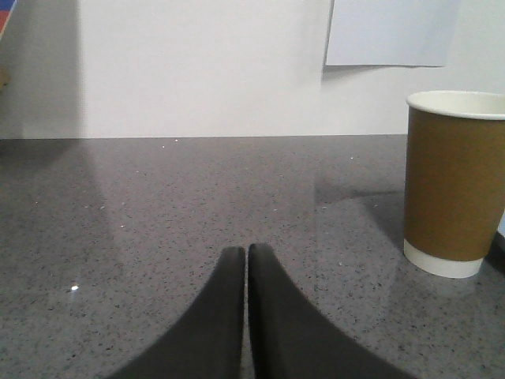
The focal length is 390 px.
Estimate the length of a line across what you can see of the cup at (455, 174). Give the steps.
Real size ~ 14.5 cm
Endpoints: (453, 277), (457, 91)
Size in pixels = sqrt((457 - 453)**2 + (277 - 91)**2) = 186 px
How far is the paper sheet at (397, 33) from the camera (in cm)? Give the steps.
Real size ~ 20.0 cm
Endpoints: (330, 33), (453, 33)
Size in pixels = 453 - 330 = 123 px
Depth = focal length * real size / size in pixels = 390 * 20.0 / 123 = 63.4 cm
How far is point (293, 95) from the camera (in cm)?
64.2
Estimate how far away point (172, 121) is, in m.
0.654
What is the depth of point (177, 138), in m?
0.611
